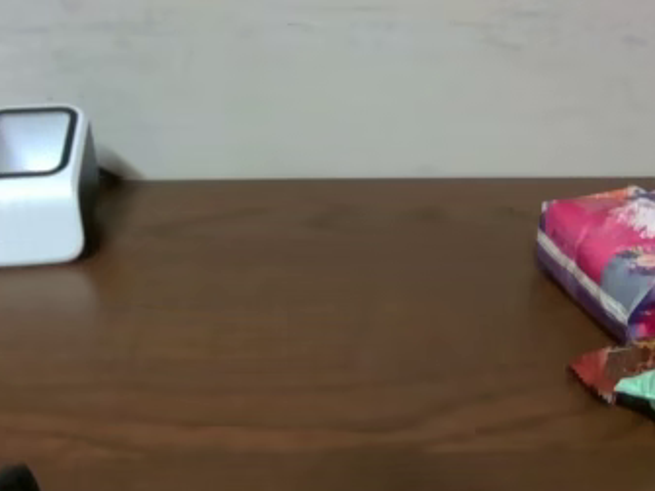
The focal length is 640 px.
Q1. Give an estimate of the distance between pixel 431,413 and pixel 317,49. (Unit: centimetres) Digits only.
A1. 34.5

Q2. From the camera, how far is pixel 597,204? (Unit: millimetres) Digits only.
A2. 441

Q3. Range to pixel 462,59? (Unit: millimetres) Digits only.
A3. 567

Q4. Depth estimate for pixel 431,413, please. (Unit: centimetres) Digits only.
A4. 34.3

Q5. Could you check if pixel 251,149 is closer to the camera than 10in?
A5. no

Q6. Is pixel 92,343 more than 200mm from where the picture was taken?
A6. yes

